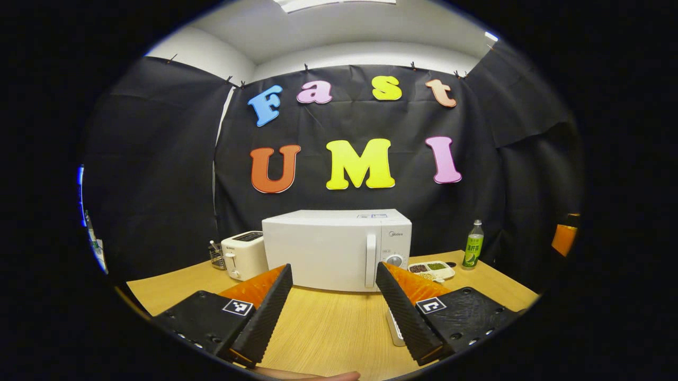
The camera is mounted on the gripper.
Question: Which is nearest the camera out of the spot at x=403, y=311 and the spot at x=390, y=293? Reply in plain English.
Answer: The spot at x=403, y=311 is closest.

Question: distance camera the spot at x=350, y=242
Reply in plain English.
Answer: About 409mm from the camera.

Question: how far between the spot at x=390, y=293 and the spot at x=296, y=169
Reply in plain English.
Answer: It's about 870mm.

